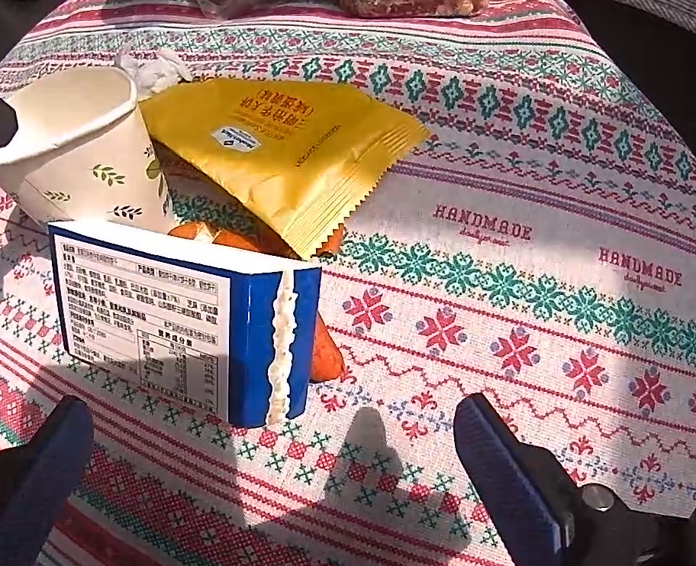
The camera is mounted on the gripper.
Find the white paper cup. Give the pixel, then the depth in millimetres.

<82, 150>, 133 mm

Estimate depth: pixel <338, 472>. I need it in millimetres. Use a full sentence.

The camera sees pixel <338, 472> at a depth of 151 mm.

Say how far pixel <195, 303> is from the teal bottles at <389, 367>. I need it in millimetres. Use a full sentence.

The camera can't see the teal bottles from here.

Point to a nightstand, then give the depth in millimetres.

I can't answer that: there isn't a nightstand in the photo.

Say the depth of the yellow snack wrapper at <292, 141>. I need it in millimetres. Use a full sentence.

Measured from the camera, the yellow snack wrapper at <292, 141> is 178 mm away.

